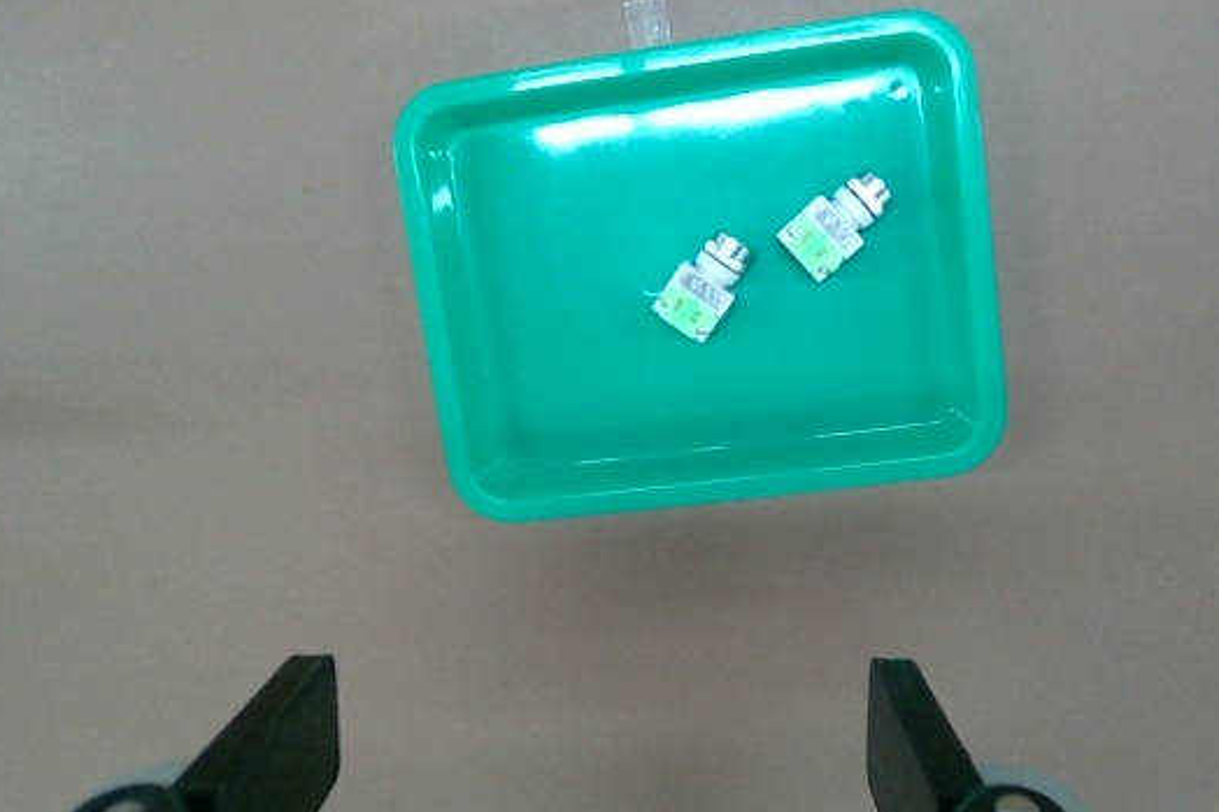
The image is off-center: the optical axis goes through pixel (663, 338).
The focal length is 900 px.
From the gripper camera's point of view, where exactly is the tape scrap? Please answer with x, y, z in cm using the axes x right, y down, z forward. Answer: (-0.8, -18.9, 52.3)
